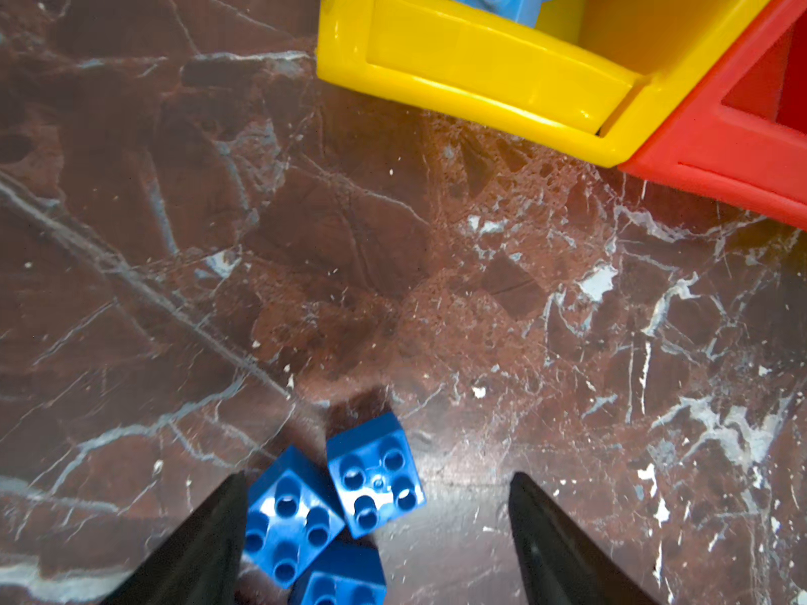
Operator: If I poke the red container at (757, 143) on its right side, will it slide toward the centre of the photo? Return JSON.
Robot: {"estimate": "yes"}
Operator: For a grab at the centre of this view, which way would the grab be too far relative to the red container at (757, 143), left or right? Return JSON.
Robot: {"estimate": "left"}
